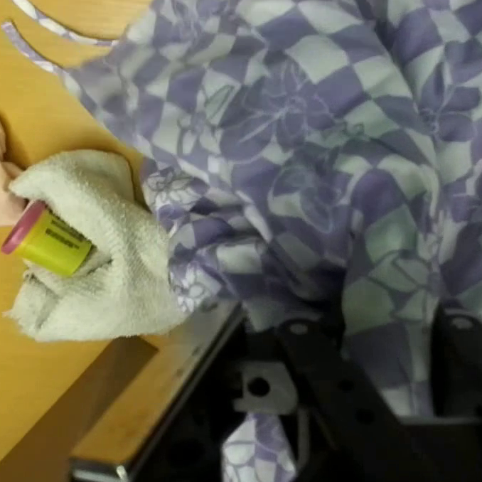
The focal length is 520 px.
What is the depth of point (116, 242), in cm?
39.2
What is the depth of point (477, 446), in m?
0.092
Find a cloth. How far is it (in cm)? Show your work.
Pixel: (111, 301)
Edge pixels: (78, 151), (98, 339)
Size in pixels = sqrt((98 - 78)**2 + (339 - 151)**2) = 189 px
Actual size ~ 15.4 cm
Distance = focal length * actual size / size in pixels = 520 * 15.4 / 189 = 42.4 cm
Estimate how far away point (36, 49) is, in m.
0.402
